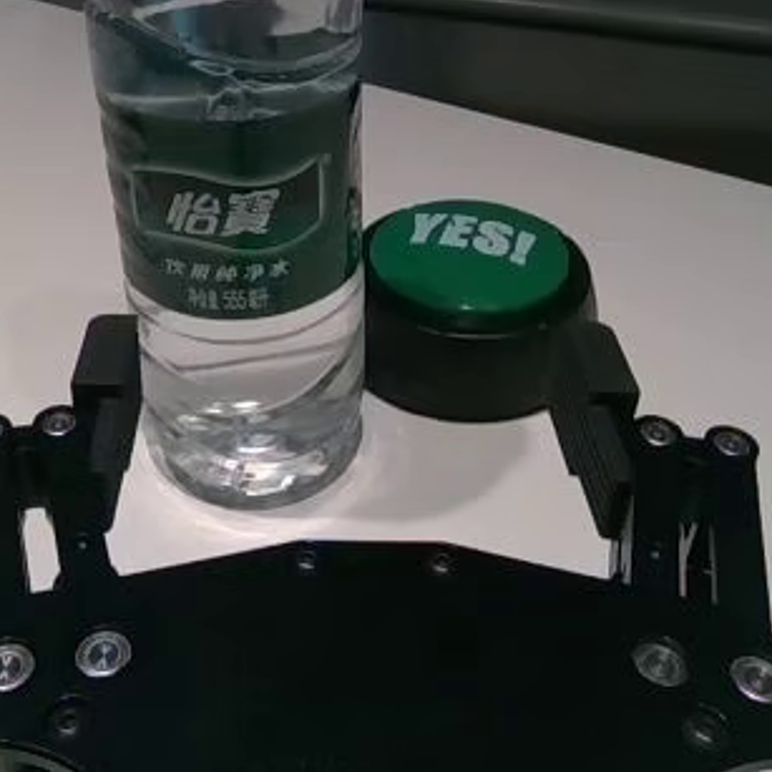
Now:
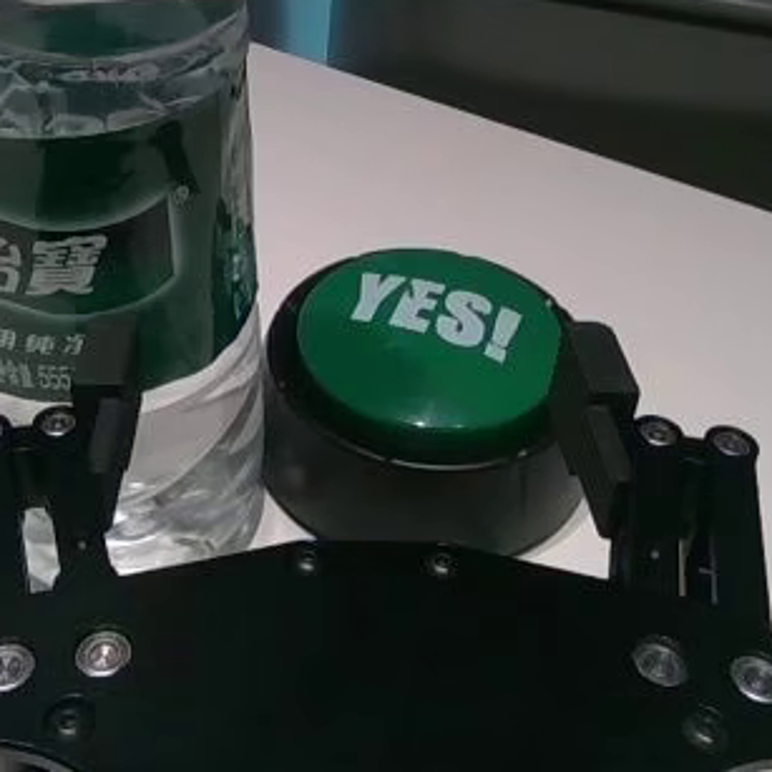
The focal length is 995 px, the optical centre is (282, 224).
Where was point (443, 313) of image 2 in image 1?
[478, 235]
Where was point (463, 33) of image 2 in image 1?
[480, 63]
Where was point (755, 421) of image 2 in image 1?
[720, 319]
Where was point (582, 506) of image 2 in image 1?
hidden
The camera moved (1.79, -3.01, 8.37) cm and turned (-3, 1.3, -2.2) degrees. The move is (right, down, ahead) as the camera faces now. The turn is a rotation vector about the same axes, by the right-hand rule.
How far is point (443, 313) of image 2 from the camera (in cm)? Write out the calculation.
Same point in image 1: (478, 235)
Lens distortion: small
Without the rotation = (478, 235) rotated by (3, -1.3, 2.2) degrees = (455, 190)
Disparity in y = 190 - 313 = -123 px
Pixels from centre = 190 - 224 = -34 px
Depth = (focal length · move down - pixels from centre · move ahead) / disparity = (995 · (-3.01) - (-34) · 8.37) / (-123) = (-2994.95 - (-284.58)) / (-123) = -2710.37 / (-123) = 22.0 cm
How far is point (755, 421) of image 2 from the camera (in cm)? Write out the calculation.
Same point in image 1: (720, 319)
Lens distortion: small
Without the rotation = (720, 319) rotated by (3, -1.3, 2.2) degrees = (689, 282)
Disparity in y = 282 - 421 = -139 px
Pixels from centre = 282 - 224 = 58 px
Depth = (focal length · move down - pixels from centre · move ahead) / disparity = (995 · (-3.01) - 58 · 8.37) / (-139) = (-2994.95 - 485.46) / (-139) = -3480.41 / (-139) = 25.0 cm
